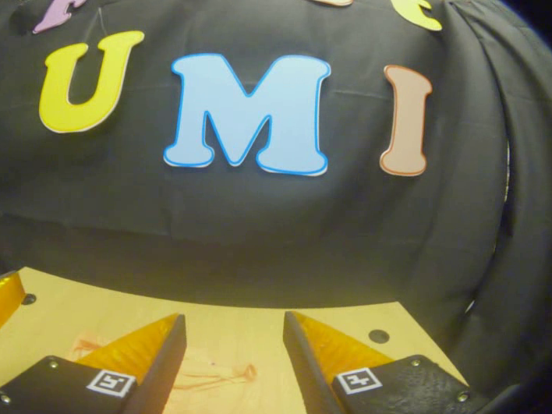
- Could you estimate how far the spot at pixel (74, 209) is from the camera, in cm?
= 47.2
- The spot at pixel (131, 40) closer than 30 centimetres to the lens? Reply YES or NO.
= NO
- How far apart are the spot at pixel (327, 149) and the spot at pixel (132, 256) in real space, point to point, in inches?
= 21.2
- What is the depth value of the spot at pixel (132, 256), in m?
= 0.520
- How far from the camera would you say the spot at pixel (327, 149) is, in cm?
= 52.2
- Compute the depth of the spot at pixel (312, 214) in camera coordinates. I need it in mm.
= 551
